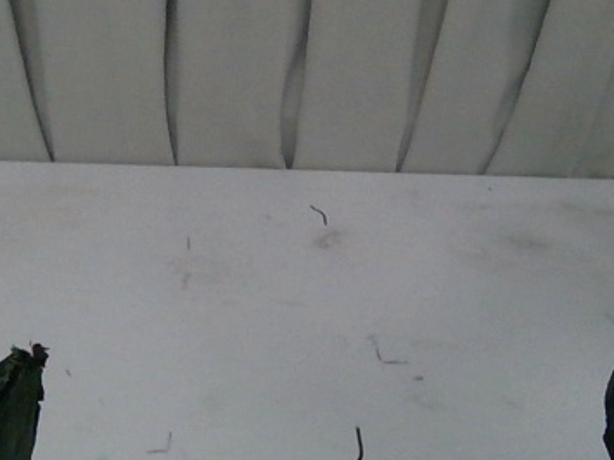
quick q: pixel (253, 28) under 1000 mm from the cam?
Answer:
yep
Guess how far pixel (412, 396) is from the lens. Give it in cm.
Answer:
45.3 cm
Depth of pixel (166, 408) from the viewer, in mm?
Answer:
425 mm
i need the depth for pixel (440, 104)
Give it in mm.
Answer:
654 mm
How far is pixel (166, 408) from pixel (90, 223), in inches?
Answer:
9.0 in
